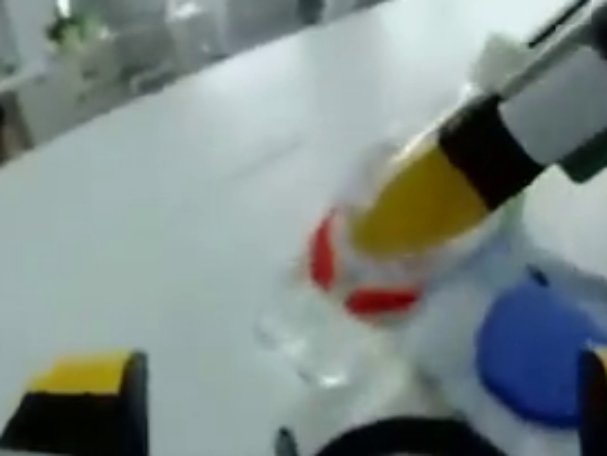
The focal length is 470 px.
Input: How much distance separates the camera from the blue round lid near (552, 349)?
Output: 22.1 centimeters
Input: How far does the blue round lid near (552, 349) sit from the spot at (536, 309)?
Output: 3.3 centimeters
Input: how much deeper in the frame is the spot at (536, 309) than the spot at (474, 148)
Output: 13.1 centimeters
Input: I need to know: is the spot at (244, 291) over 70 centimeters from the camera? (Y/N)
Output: N
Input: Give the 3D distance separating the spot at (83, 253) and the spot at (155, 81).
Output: 221.7 centimeters
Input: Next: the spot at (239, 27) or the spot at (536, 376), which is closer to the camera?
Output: the spot at (536, 376)
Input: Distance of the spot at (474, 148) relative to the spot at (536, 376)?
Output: 15.2 centimeters
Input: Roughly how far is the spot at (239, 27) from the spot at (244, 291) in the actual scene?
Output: 231.1 centimeters
